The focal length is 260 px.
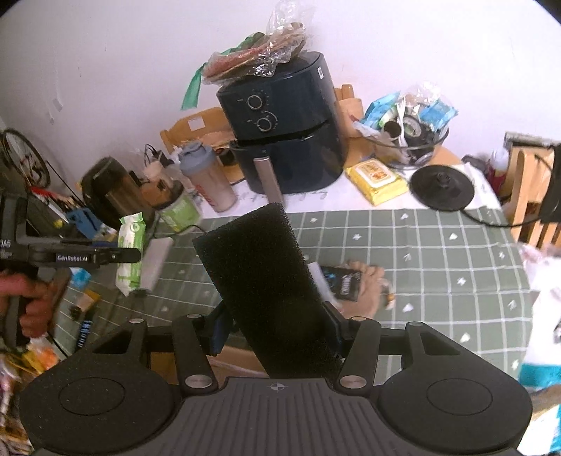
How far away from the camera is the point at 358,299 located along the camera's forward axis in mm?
391

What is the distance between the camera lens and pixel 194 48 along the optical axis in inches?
27.89

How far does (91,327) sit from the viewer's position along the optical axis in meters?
0.58

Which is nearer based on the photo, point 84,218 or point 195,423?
point 195,423

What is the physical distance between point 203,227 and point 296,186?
0.27m

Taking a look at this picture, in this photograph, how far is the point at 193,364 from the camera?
0.211ft

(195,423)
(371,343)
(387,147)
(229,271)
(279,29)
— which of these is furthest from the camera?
(387,147)

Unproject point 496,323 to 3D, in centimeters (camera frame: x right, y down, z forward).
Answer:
(34.4, 12.5, 29.0)

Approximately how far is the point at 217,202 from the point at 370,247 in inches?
15.12

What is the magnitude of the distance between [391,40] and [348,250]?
0.63 metres

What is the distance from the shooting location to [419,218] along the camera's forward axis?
0.47 m

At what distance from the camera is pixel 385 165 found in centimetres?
57.3

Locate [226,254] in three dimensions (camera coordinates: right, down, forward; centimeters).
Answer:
(-2.1, 0.4, 10.9)

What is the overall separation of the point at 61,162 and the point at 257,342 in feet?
7.19

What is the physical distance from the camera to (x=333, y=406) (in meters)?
0.05

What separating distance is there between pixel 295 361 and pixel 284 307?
0.03 m

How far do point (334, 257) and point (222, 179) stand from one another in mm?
329

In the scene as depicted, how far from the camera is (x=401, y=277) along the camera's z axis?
1.334 ft

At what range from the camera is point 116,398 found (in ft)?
0.14

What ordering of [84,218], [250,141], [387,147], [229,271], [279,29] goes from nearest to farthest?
[229,271], [279,29], [387,147], [250,141], [84,218]

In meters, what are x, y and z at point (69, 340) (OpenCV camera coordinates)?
(-0.643, 0.299, 0.585)

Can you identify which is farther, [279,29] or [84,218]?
[84,218]

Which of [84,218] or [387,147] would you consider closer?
[387,147]
